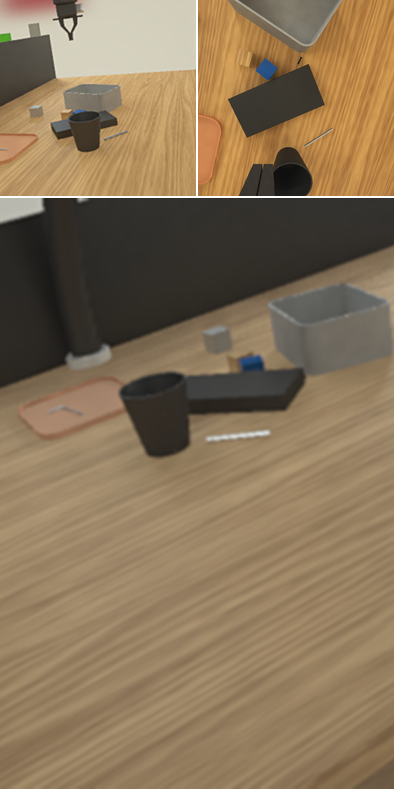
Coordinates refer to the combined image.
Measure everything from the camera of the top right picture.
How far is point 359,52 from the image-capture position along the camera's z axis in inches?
14.60

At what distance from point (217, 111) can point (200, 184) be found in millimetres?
207

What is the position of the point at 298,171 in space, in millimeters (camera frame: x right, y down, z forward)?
(5, 183, 374)

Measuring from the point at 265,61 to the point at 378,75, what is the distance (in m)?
0.28

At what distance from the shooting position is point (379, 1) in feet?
1.17

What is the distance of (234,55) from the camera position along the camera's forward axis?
339 millimetres

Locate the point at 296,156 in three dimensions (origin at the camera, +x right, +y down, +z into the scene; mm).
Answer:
(-1, 130, 333)

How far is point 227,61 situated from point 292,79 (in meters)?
0.16

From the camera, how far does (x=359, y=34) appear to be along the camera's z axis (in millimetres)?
364

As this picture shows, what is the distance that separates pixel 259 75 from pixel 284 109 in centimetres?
10.1

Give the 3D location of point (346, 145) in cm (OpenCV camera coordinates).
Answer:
(13.1, 12.3, 40.5)

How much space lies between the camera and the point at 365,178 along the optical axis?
0.43 meters

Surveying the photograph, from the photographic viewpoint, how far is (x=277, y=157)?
0.35m

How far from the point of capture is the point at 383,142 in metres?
0.41

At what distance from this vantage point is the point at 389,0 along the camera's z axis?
359 millimetres

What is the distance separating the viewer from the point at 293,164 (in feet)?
1.29

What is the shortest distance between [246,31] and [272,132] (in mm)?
253
